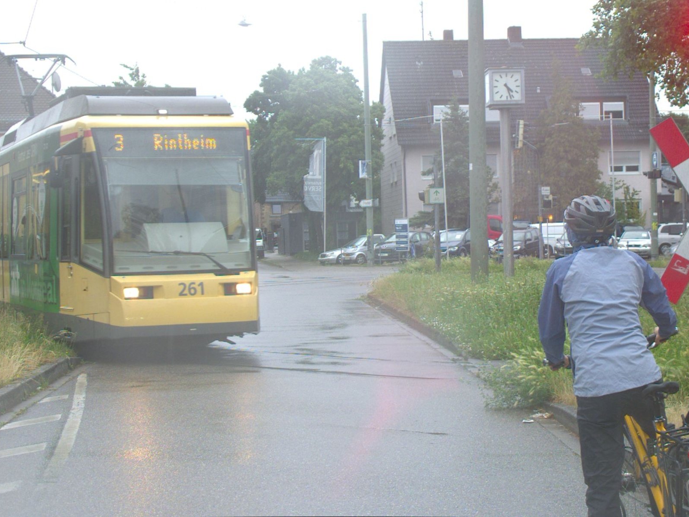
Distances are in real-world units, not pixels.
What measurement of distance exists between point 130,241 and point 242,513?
11309mm

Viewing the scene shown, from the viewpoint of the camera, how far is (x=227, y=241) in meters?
17.8

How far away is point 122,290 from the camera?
17.2m

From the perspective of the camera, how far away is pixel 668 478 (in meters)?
5.64

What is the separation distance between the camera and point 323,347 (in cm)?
1958

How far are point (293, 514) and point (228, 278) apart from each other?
377 inches

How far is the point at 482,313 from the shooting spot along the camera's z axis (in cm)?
1934

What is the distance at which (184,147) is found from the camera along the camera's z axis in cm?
1804

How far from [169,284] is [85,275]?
1.22m

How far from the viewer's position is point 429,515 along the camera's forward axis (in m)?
7.99

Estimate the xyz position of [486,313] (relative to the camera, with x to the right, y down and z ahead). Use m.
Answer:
(1.85, 0.72, 19.31)

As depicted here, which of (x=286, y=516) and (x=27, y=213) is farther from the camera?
(x=27, y=213)

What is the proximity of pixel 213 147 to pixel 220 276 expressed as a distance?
1.63m

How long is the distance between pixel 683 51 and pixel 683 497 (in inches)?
1287

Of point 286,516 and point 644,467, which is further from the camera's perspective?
point 286,516

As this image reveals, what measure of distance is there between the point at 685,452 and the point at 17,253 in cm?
455

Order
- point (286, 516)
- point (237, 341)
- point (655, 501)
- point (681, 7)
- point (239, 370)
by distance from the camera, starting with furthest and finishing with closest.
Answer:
1. point (681, 7)
2. point (237, 341)
3. point (239, 370)
4. point (286, 516)
5. point (655, 501)

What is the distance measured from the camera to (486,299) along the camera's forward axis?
21.3m

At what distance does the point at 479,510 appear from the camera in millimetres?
8124

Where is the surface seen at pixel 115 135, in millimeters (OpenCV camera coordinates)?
(-2773, -1474, 17815)

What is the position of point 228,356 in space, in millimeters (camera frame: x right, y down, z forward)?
(-1443, 1210, 18245)

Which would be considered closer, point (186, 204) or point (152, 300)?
point (152, 300)

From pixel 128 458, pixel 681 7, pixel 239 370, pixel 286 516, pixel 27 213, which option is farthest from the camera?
pixel 681 7
